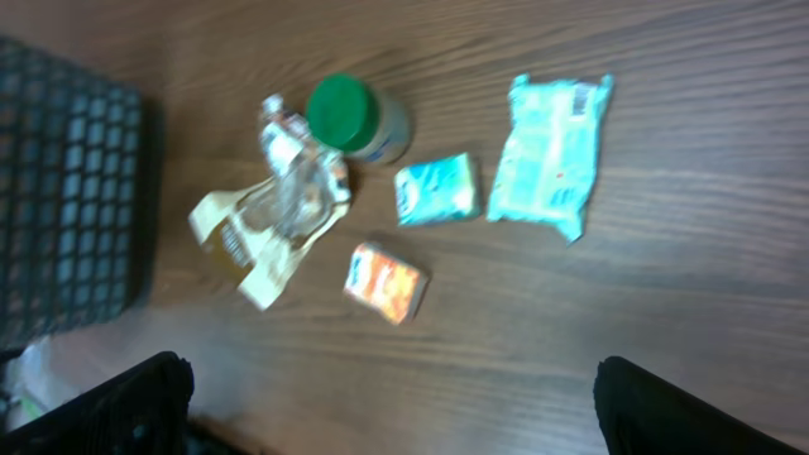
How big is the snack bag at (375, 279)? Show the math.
Actual span ≈ 7.6 cm
Edges: (350, 266), (418, 303)
Span in pixels = √((418 - 350)² + (303 - 266)²) = 77 px
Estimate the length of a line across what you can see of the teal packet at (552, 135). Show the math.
Actual span ≈ 11.4 cm
Edges: (536, 221), (563, 80)
Span in pixels = √((563 - 536)² + (221 - 80)²) = 144 px
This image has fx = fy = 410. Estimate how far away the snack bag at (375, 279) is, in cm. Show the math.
Depth = focal length × actual span / span in pixels = 410 × 7.6 / 77 = 40.5 cm
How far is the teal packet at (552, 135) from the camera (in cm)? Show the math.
Depth = focal length × actual span / span in pixels = 410 × 11.4 / 144 = 32.5 cm
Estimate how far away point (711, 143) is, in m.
0.288
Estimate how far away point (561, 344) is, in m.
0.332
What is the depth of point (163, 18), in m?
0.651
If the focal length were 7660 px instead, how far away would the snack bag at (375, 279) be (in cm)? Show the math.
Depth = focal length × actual span / span in pixels = 7660 × 7.6 / 77 = 756.1 cm
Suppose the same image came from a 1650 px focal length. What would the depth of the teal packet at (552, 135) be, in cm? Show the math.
Depth = focal length × actual span / span in pixels = 1650 × 11.4 / 144 = 130.6 cm
